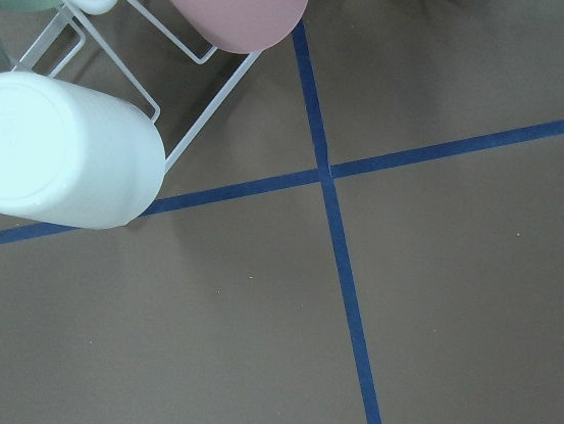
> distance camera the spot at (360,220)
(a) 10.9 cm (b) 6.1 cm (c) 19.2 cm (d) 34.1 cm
d
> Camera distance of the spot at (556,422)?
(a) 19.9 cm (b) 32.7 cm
b
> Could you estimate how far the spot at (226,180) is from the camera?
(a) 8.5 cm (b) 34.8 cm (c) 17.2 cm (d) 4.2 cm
b
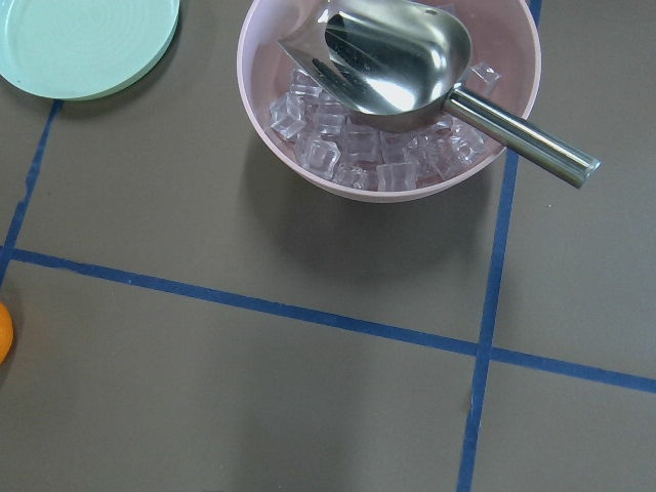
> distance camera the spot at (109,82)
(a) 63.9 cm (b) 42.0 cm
b
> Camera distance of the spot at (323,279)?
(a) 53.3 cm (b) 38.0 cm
b
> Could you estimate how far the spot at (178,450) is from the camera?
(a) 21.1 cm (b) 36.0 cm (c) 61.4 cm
b
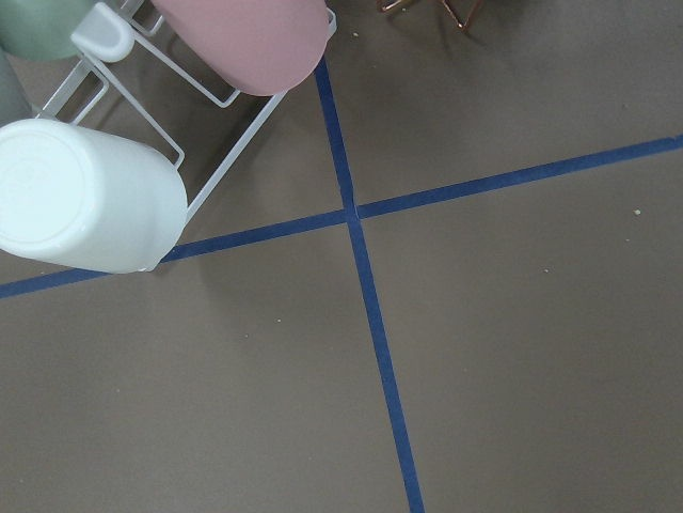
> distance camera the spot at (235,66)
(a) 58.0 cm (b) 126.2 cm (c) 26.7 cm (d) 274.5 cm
c
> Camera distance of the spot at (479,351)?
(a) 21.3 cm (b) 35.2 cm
b
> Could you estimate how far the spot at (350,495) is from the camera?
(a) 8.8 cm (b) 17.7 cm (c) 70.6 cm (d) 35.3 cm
d
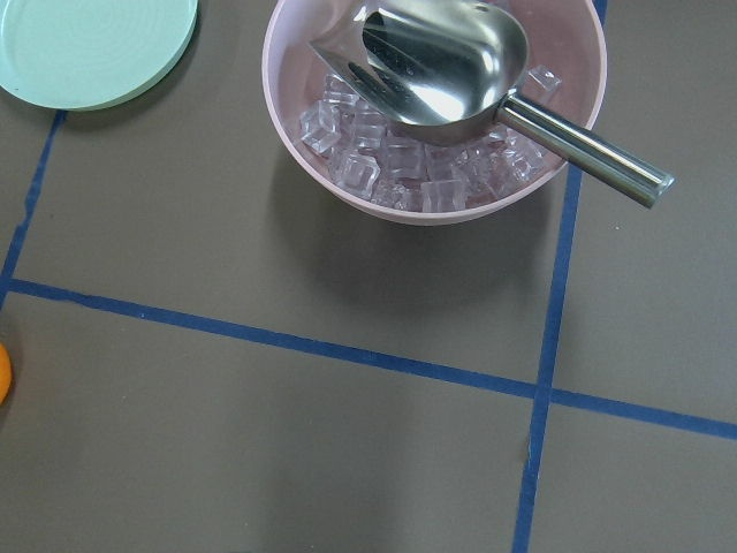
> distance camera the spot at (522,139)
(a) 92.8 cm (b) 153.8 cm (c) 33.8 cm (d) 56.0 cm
c
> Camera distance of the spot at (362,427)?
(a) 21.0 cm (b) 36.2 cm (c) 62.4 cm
b
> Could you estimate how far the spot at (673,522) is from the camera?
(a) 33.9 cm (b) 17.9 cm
a
